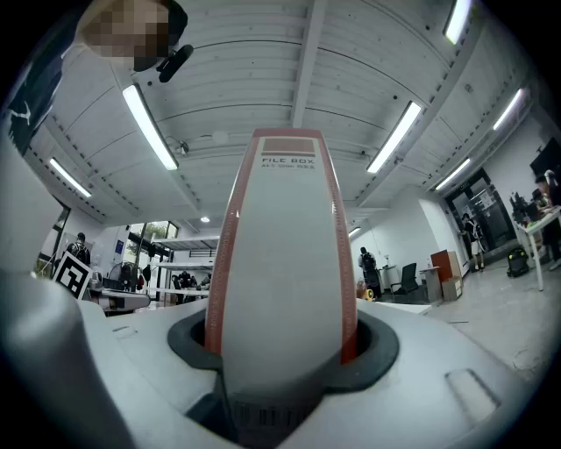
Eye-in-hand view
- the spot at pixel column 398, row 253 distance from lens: 2796 millimetres
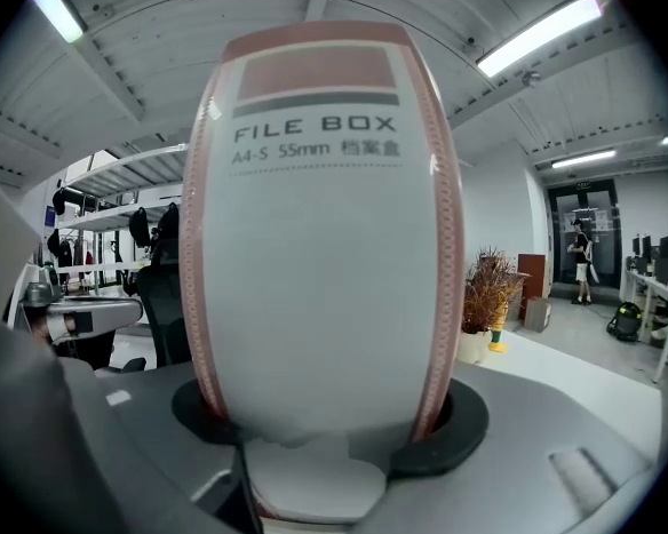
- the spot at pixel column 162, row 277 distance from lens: 605 millimetres
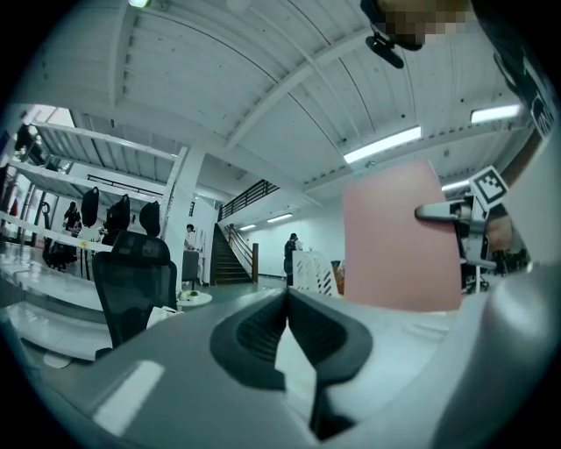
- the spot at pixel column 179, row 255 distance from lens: 1191 millimetres
